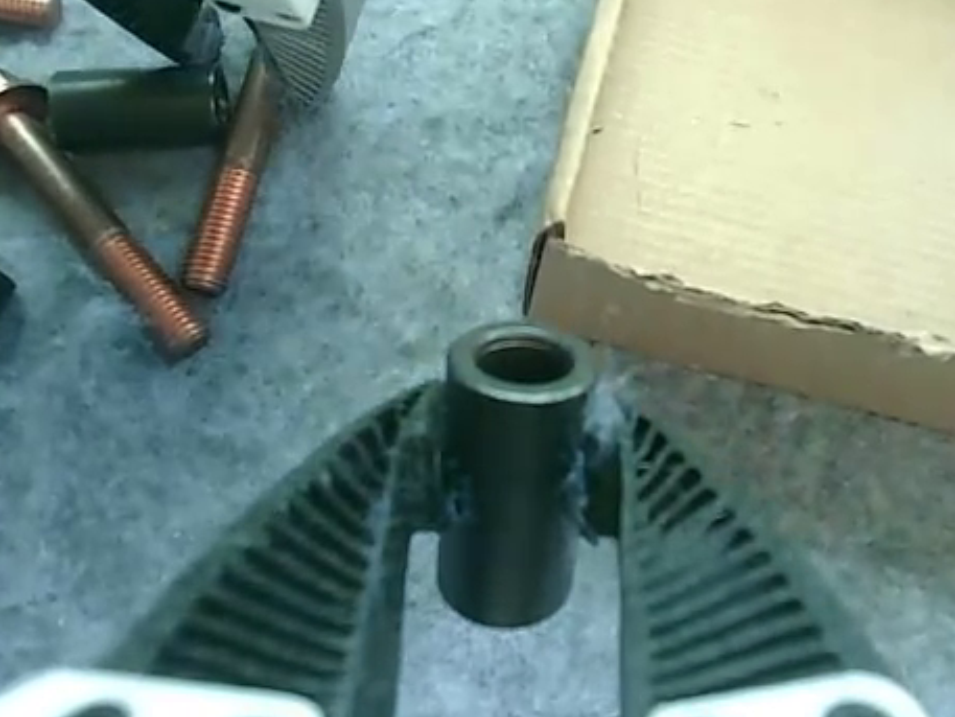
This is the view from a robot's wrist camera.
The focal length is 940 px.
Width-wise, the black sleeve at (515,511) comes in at 1.7 centimetres.
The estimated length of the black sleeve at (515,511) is 3.9 centimetres.
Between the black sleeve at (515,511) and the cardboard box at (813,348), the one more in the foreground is the black sleeve.
